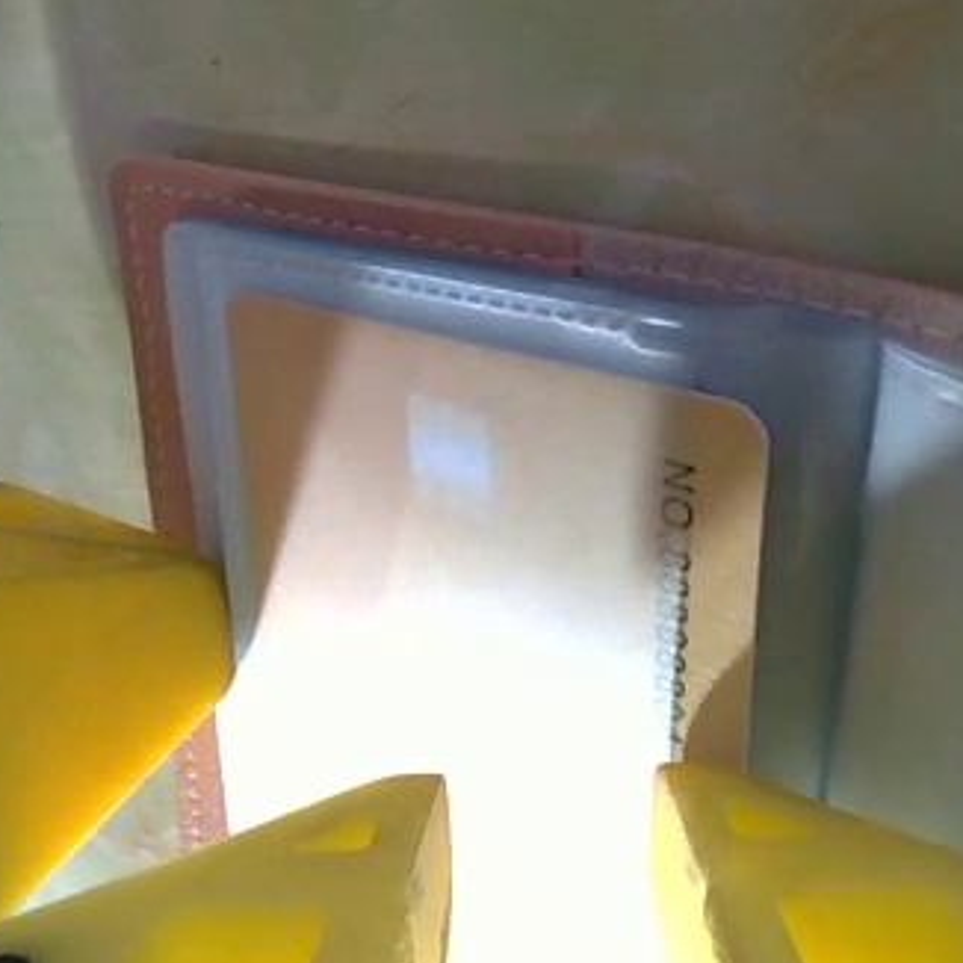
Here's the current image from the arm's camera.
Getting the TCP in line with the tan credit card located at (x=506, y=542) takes 0.4 cm to the left and 1.5 cm up.
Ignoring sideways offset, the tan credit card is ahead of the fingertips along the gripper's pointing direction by 1.8 cm.
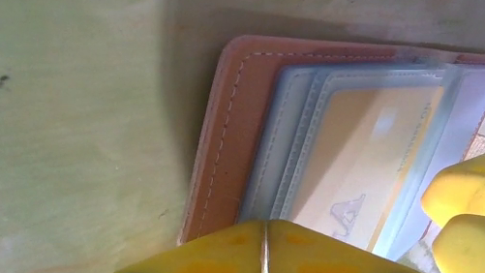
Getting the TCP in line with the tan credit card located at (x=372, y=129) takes 2.9 cm to the right and 1.4 cm up.
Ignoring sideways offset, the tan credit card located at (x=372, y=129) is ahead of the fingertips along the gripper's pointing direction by 1.8 cm.
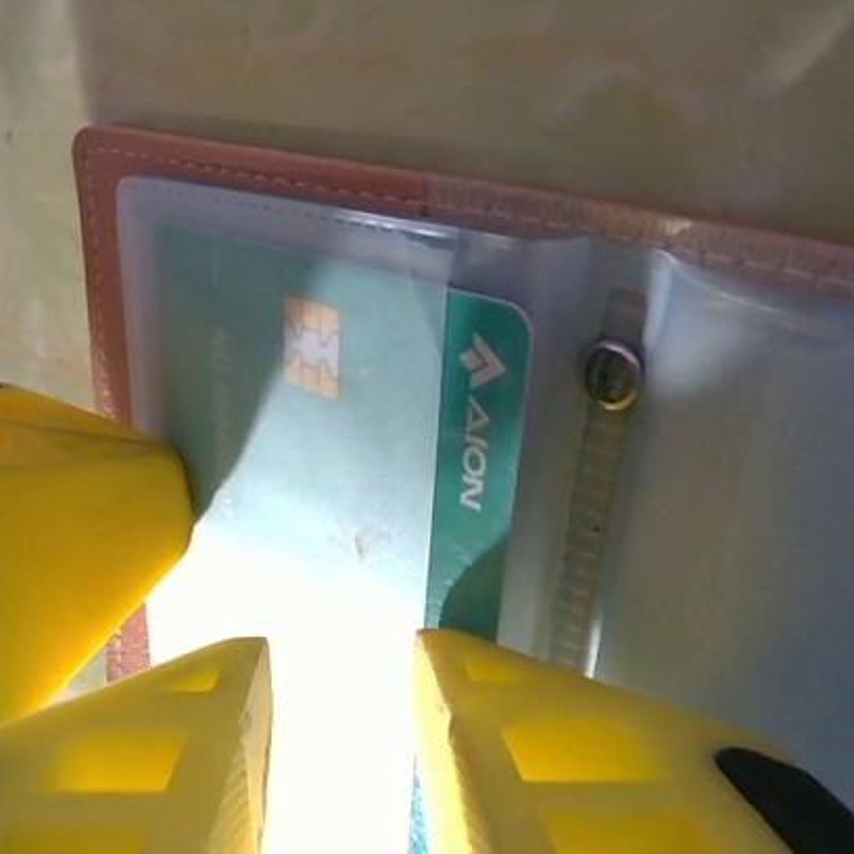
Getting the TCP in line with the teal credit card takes 0.0 cm to the right and 2.8 cm up.
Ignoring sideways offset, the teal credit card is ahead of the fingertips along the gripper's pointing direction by 1.3 cm.
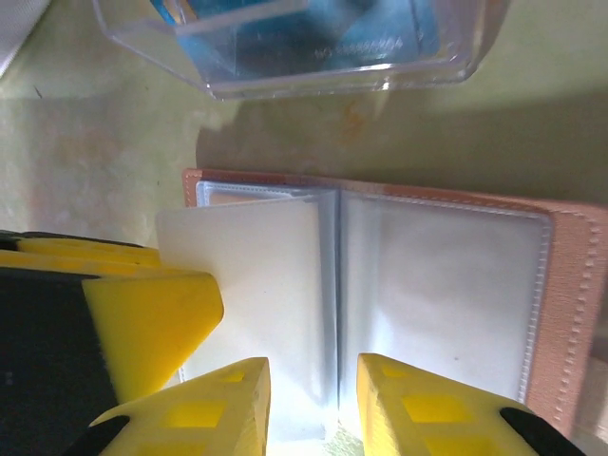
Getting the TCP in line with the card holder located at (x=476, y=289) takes 4.6 cm to the right and 1.3 cm up.
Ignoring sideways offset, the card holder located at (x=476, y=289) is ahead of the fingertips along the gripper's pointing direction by 1.8 cm.
